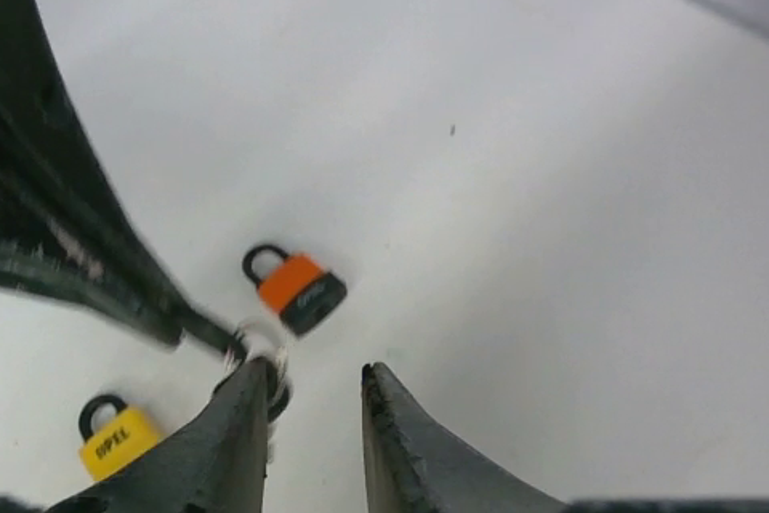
- Horizontally in the photo, is the path from the yellow OPEL padlock seen at (127, 435) to the orange padlock seen at (301, 290) to the right or to the left?
- Right.
- Does moving the gripper forward 500 mm result in the fingertips passing the orange padlock seen at (301, 290)? Reply YES or NO.
- YES.
- quick one: in the image, would the yellow OPEL padlock seen at (127, 435) go down or up to get to the orange padlock seen at (301, 290)?
- Up.
